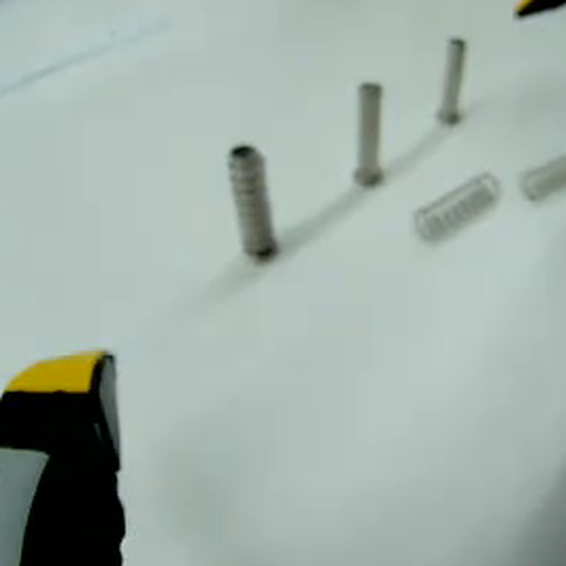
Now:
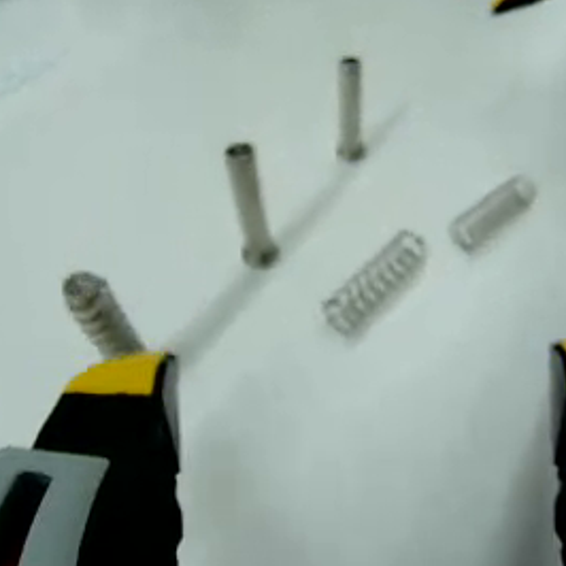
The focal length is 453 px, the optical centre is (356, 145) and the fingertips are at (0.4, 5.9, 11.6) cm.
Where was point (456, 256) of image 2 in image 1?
[523, 202]
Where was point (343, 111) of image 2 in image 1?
[447, 82]
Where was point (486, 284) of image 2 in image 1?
[543, 224]
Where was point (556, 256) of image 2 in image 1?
out of view
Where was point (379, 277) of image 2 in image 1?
[461, 203]
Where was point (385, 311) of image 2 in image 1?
[462, 230]
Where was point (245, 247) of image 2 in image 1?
[356, 170]
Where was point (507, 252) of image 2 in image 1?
[564, 208]
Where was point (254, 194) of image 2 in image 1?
[377, 124]
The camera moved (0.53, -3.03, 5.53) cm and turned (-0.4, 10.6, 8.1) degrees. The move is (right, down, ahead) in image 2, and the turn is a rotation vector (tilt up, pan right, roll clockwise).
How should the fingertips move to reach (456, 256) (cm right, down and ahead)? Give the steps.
In image 1: (523, 202)
Lens distortion: small
With the camera's turn undone = (523, 202) rotated by (0.4, -10.6, -8.1) degrees = (439, 179)
Parallax in y = 179 - 256 = -77 px
Pixels from centre = 179 - 145 = 34 px
Depth = (focal length · move down - pixels from centre · move ahead) / parallax = (453 · (-3.03) - 34 · 5.53) / (-77) = (-1372.59 - 188.02) / (-77) = -1560.61 / (-77) = 20.3 cm
Right of the camera ≈ 4.7 cm
Down from the camera ≈ 5.2 cm
Offset = (right, down, depth) - fingertips = (4.7, 5.2, 20.3) - (0.4, 5.9, 11.6) = (4.3, -0.7, 8.7) cm
Between the fingers? no
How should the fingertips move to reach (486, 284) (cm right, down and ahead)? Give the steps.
In image 1: (543, 224)
Lens distortion: large, but it mostly cancels out here
With the camera's turn undone = (543, 224) rotated by (0.4, -10.6, -8.1) degrees = (459, 196)
Parallax in y = 196 - 284 = -88 px
Pixels from centre = 196 - 145 = 51 px
Depth = (focal length · move down - pixels from centre · move ahead) / parallax = (453 · (-3.03) - 51 · 5.53) / (-88) = (-1372.59 - 282.03) / (-88) = -1654.62 / (-88) = 18.8 cm
Right of the camera ≈ 5.7 cm
Down from the camera ≈ 6.1 cm
Offset = (right, down, depth) - fingertips = (5.7, 6.1, 18.8) - (0.4, 5.9, 11.6) = (5.3, 0.2, 7.2) cm
Between the fingers? no
